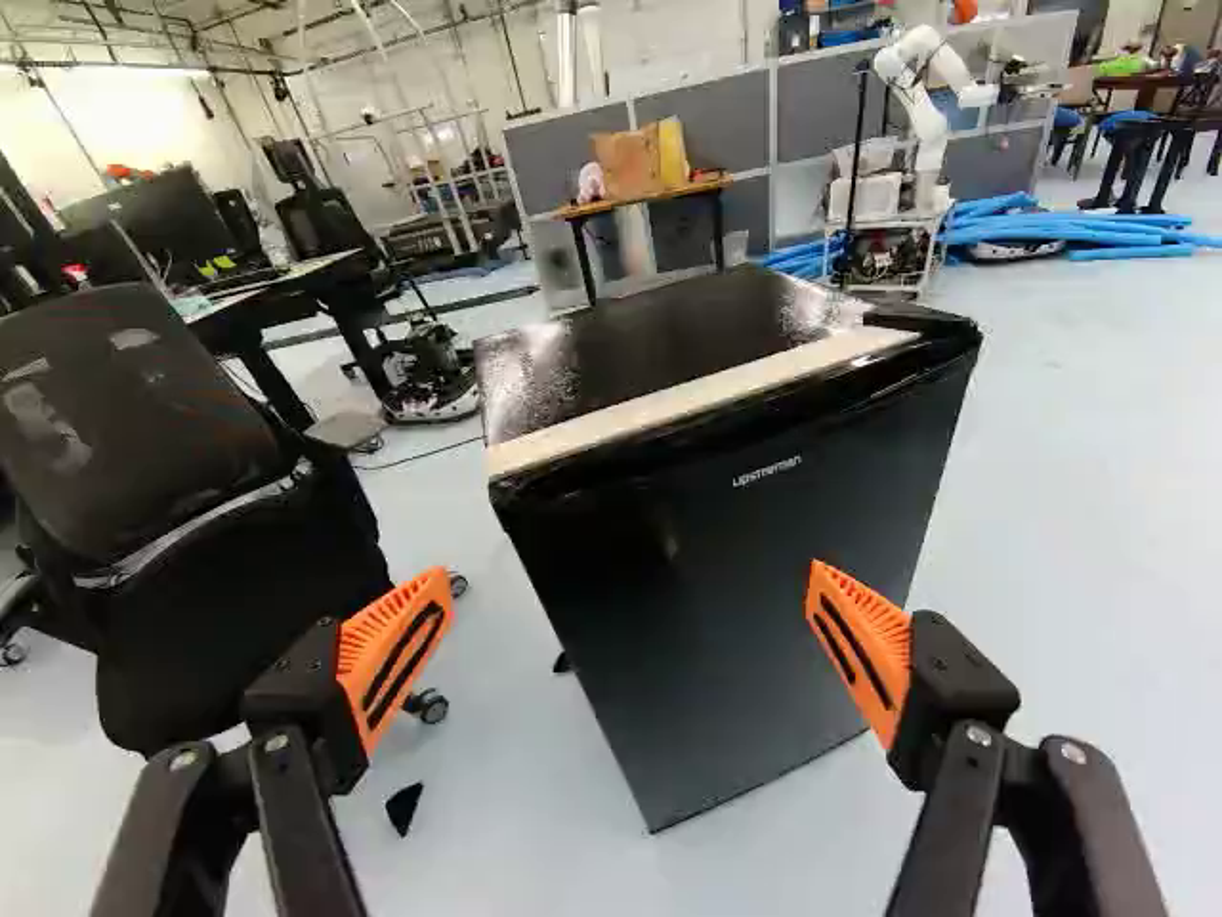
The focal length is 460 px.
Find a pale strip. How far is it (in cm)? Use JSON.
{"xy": [697, 405], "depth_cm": 39.8}
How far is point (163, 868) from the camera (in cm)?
7.9
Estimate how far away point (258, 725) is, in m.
0.105
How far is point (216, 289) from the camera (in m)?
1.895
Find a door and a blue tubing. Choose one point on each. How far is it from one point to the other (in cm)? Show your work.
Door: pixel (766, 595), depth ≈ 51.5 cm
Blue tubing: pixel (1072, 230), depth ≈ 255.4 cm
Offset across the image ≈ 286.4 cm
Depth offset = 255.4 − 51.5 = 203.9 cm
Distance = √(offset across the image² + depth offset²) = √(286.4² + 203.9²) = 351.6 cm
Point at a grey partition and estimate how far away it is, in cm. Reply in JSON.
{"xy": [827, 119], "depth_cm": 270.3}
